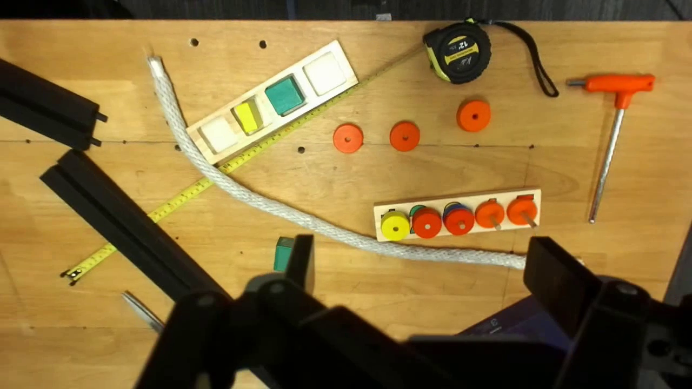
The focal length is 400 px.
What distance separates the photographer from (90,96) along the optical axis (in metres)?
0.487

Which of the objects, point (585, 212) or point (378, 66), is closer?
point (378, 66)

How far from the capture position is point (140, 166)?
520mm

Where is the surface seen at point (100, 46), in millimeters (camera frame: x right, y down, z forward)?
(-288, -176, 464)

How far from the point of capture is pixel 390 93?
1.557 feet

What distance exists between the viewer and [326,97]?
0.466 metres

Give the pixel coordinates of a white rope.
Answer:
(303, 219)

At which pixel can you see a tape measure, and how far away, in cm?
(463, 52), 42.1 cm

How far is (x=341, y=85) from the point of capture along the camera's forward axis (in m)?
0.462

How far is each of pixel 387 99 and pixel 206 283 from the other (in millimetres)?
364

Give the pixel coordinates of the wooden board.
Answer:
(324, 73)

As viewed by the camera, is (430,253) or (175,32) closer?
(175,32)

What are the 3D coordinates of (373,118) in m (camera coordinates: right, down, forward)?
(0.031, -0.096, 0.487)

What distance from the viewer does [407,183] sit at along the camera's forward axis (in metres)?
0.519

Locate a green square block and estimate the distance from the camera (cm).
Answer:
(285, 95), 45.8 cm

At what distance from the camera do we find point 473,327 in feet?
1.967

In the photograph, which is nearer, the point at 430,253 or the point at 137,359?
the point at 430,253

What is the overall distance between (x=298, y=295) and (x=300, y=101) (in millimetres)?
377

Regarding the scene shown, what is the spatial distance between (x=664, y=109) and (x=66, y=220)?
0.784 m

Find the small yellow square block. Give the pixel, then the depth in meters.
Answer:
(247,116), 0.466 meters

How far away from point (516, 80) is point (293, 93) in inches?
10.24

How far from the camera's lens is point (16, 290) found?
605 mm
